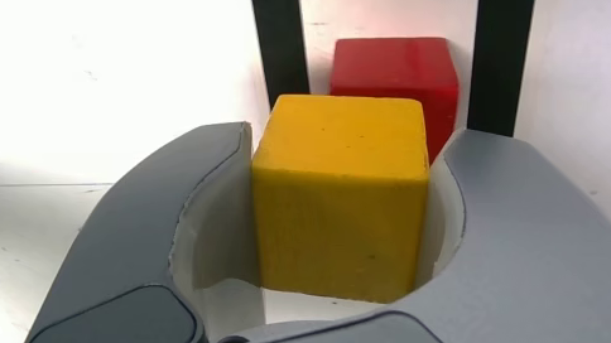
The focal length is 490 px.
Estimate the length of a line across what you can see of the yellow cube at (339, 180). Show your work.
True span ≈ 5.2 cm
Edges: (334, 296), (343, 97)
Apparent span = √((343 − 334)² + (296 − 97)²) = 199 px
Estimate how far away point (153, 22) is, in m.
0.196
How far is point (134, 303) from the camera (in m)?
0.073
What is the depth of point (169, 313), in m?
0.071
